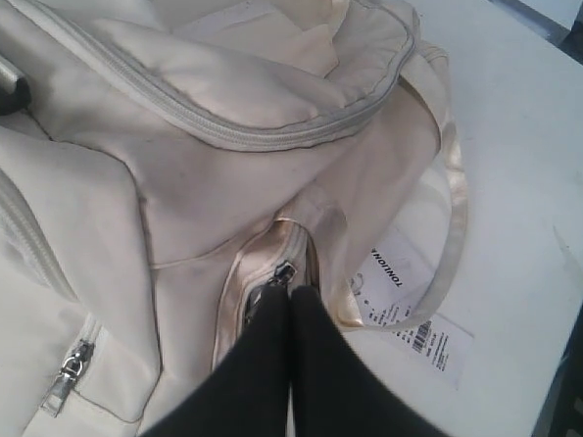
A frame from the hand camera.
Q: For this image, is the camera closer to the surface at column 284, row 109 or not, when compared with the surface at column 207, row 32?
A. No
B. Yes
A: B
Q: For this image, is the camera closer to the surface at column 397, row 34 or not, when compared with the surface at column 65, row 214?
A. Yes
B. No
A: B
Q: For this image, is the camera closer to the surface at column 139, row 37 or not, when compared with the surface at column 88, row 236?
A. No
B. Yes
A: A
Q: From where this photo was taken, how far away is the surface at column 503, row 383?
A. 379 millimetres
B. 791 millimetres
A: A
